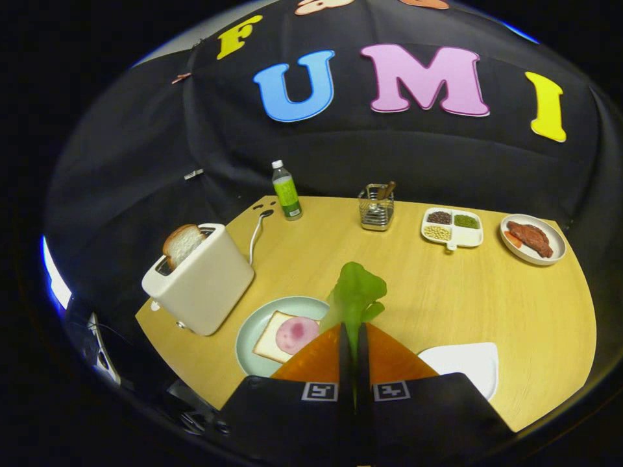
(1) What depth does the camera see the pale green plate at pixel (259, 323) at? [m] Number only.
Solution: 0.345
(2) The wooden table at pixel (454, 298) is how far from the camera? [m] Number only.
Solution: 0.299
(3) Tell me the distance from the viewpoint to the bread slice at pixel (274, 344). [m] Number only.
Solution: 0.292
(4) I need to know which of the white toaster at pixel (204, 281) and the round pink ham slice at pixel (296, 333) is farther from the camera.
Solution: white toaster
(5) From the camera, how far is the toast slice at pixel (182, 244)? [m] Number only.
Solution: 0.334
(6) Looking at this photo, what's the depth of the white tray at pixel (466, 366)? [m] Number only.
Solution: 0.176
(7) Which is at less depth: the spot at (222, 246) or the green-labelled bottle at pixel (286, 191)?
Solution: spot at (222, 246)
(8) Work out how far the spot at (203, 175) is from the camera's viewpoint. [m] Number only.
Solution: 0.964
